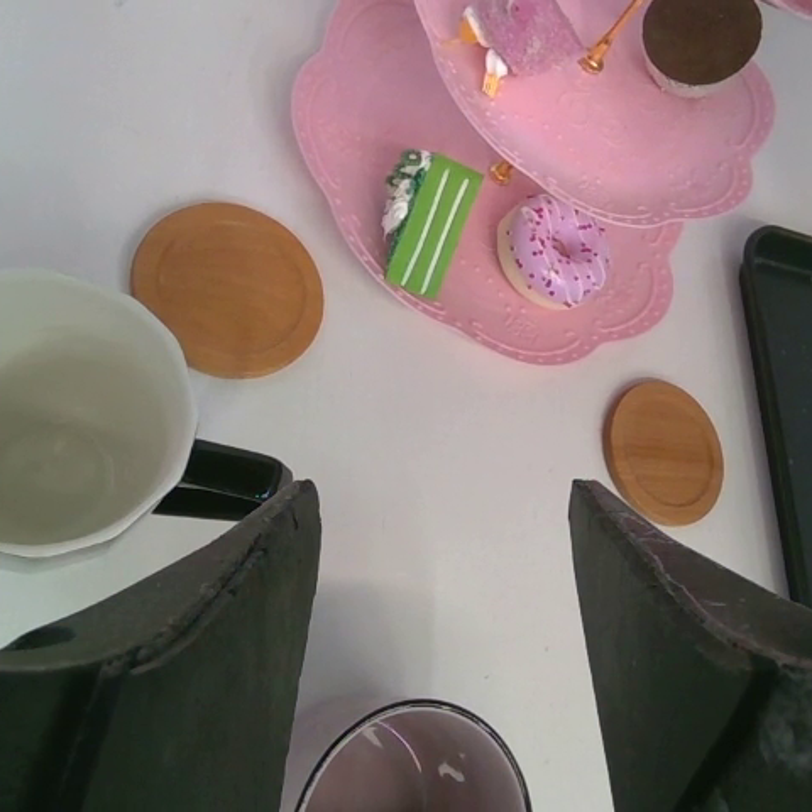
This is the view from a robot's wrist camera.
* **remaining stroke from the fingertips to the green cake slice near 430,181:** 0.241 meters.
